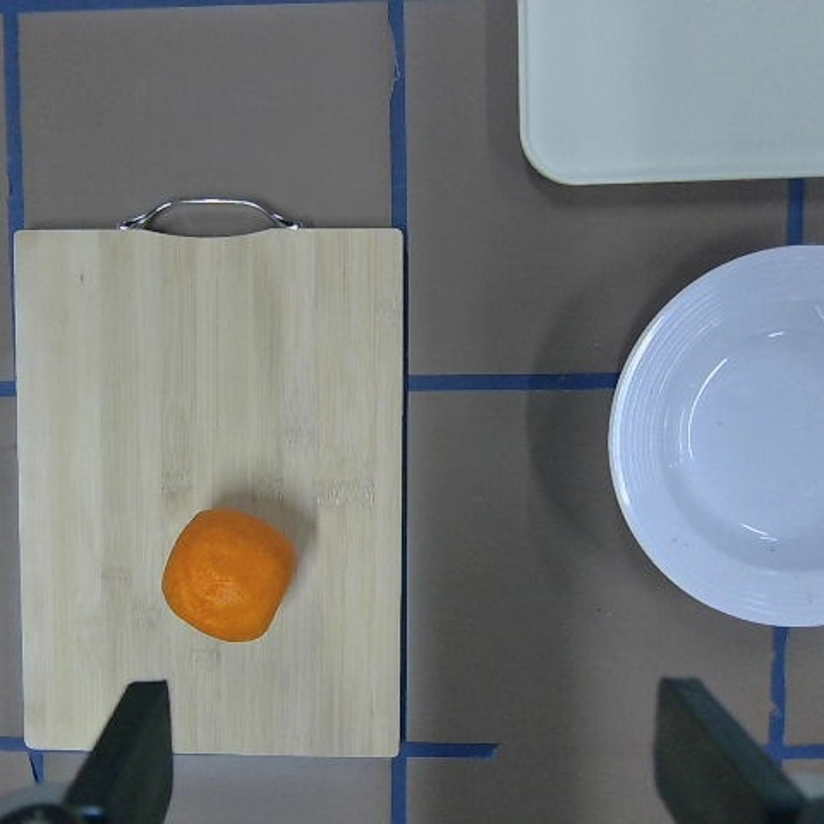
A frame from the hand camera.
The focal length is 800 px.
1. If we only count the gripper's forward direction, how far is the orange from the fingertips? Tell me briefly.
About 270 millimeters.
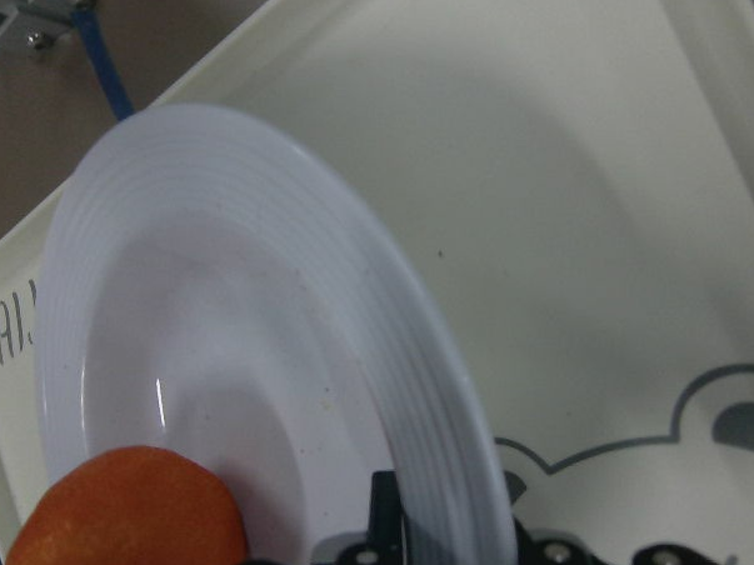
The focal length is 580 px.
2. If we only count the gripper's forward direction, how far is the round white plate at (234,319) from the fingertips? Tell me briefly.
About 48 millimeters.
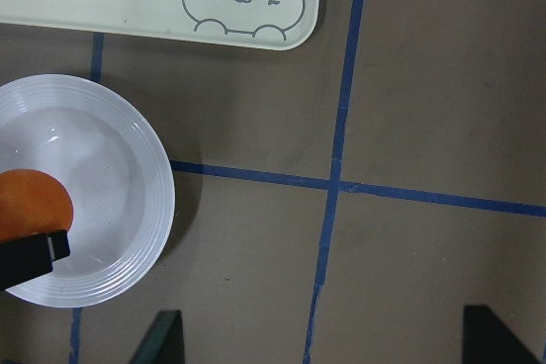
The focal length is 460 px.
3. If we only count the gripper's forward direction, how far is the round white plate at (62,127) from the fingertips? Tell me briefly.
About 287 millimeters.
